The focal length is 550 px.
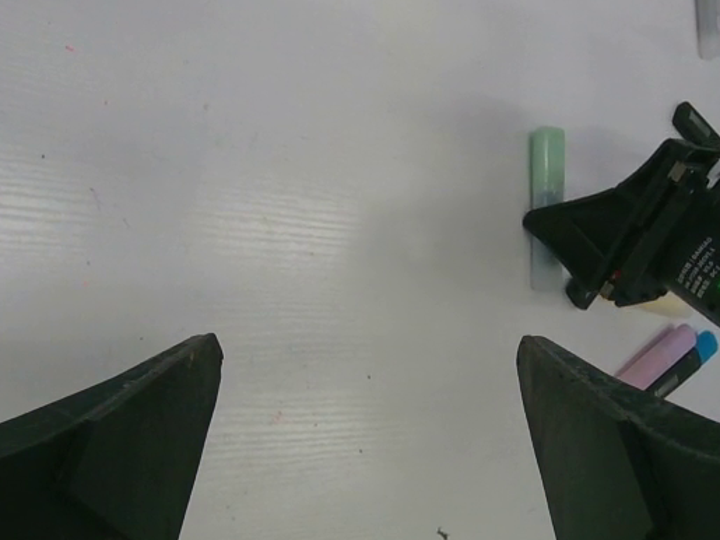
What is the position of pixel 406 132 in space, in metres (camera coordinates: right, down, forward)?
(0.029, -0.085, 0.340)

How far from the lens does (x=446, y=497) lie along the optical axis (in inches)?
14.10

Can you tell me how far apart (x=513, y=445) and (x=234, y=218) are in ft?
0.834

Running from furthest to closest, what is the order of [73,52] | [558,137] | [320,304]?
[558,137] → [320,304] → [73,52]

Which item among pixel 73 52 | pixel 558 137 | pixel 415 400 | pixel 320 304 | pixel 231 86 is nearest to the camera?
pixel 73 52

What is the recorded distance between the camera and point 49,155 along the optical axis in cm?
25.0

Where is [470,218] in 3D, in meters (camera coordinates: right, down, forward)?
(0.075, -0.034, 0.366)

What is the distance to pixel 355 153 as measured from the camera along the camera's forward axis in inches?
12.75

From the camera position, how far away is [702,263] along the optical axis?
279 mm

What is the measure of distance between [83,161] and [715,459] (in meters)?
0.267

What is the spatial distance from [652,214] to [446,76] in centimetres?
15.4

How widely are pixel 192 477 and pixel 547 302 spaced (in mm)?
327

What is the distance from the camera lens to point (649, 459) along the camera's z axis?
0.242 feet

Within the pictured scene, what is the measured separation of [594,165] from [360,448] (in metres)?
0.285

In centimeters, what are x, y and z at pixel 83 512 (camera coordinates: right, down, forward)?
(-4.3, 3.8, 8.6)

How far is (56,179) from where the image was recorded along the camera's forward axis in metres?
0.251

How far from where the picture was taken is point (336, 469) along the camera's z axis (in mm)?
319

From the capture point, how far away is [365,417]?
0.328m

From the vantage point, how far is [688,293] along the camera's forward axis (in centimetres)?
29.0

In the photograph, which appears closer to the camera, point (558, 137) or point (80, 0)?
point (80, 0)

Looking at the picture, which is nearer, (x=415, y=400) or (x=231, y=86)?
(x=231, y=86)

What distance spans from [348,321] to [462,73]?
18.0 centimetres

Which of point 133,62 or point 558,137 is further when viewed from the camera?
point 558,137
